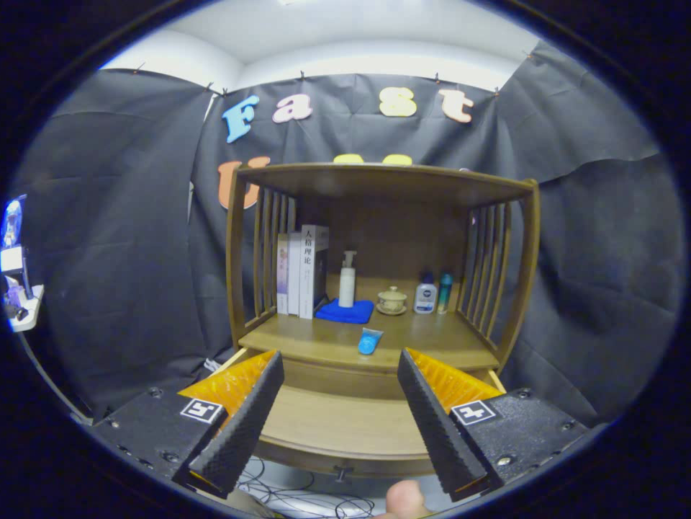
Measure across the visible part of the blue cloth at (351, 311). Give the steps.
Actual size: about 14.2 cm
Edge pixels: (318, 310), (371, 312)
Apparent size = sqrt((371 - 318)^2 + (312 - 310)^2) = 53 px
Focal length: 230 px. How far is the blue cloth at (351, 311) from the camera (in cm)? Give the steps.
Distance from the camera = focal length * actual size / apparent size = 230 * 14.2 / 53 = 61.6 cm
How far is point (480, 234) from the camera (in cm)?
52.9
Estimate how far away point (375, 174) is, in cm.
38.2
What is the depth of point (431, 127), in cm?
90.1
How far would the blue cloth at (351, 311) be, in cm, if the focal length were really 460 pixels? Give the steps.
Distance from the camera = focal length * actual size / apparent size = 460 * 14.2 / 53 = 123.2 cm
